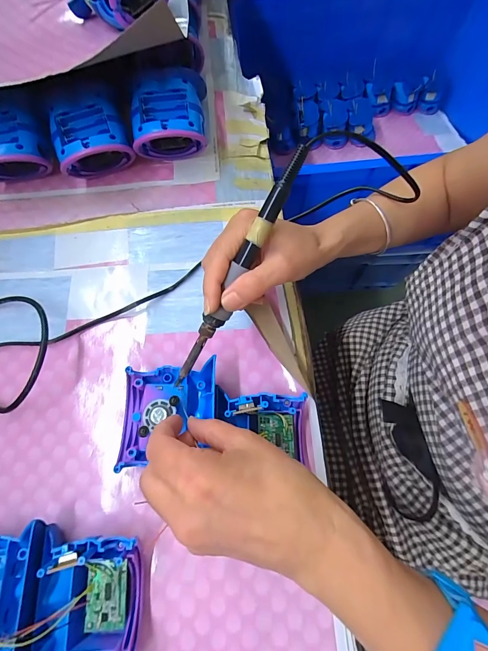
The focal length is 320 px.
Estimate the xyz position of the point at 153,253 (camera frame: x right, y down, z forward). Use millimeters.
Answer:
(-100, -82, 343)

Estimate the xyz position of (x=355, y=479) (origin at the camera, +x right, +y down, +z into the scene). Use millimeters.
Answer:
(141, 191, 429)

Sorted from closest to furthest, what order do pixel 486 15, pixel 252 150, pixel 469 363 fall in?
pixel 469 363, pixel 252 150, pixel 486 15

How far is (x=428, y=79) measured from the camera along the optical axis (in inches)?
28.99

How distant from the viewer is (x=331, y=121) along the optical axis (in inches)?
28.31

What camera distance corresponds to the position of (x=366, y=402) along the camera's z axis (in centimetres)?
44.9

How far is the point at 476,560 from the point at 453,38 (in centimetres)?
99.8

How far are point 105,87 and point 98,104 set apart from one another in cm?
1.9

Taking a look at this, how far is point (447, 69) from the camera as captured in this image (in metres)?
0.725

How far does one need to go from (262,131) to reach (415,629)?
1.532 feet

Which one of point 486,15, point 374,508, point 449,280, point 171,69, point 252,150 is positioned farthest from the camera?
point 486,15

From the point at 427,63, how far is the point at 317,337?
0.790 meters

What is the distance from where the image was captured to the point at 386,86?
75.0cm

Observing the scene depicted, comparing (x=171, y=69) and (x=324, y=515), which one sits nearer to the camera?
(x=324, y=515)

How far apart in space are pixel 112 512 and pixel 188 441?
112 mm

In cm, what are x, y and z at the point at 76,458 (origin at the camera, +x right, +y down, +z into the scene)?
(-15.2, 11.7, 30.0)

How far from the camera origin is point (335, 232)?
273mm

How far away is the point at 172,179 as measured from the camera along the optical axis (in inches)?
14.59

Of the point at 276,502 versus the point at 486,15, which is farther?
the point at 486,15

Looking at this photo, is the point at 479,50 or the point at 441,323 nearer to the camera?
the point at 441,323

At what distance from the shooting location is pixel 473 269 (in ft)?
0.735

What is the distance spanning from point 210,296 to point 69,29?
365 mm

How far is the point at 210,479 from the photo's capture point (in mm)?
182
